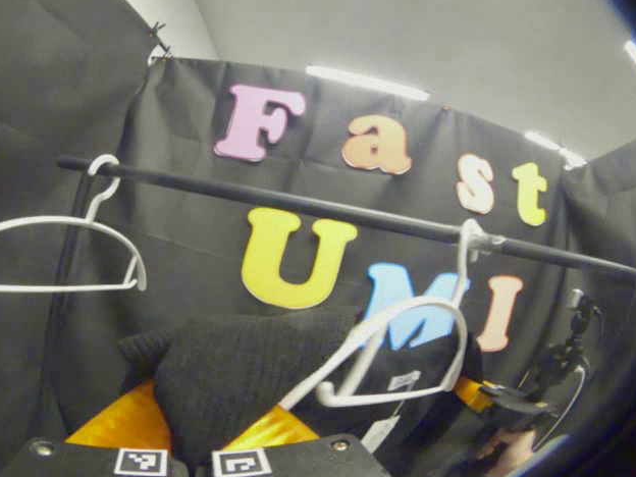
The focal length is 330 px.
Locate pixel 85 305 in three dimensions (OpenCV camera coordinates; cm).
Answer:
(-70.2, 26.8, 81.2)

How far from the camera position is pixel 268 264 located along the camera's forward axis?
3.145ft

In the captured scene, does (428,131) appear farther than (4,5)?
Yes

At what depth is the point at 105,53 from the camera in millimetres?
859

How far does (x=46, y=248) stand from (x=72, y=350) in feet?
1.326

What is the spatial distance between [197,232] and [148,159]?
0.420 m

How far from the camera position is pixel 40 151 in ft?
2.098

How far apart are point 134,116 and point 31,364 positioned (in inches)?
46.05

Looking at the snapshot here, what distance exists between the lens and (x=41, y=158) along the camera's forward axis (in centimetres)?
65.1

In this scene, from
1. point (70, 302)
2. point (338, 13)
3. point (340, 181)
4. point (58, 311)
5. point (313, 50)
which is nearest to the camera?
point (58, 311)

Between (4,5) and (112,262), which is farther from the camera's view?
(112,262)

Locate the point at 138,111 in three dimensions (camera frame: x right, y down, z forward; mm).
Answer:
(-714, -606, 1098)

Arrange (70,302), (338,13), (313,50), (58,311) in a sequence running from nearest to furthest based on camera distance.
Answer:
(58,311) → (70,302) → (338,13) → (313,50)

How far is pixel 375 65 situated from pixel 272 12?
3.958 feet

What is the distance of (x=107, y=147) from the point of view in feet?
3.234

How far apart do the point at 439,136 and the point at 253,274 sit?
0.867 m

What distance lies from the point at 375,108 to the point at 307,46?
2414 mm

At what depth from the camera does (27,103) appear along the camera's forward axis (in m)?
0.542

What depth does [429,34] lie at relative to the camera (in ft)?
7.527

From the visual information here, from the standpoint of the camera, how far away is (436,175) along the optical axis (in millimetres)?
1073

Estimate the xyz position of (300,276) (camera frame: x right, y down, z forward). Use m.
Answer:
(-0.049, 0.129, 0.975)

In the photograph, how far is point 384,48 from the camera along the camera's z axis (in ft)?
8.733

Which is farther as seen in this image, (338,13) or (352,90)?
(338,13)
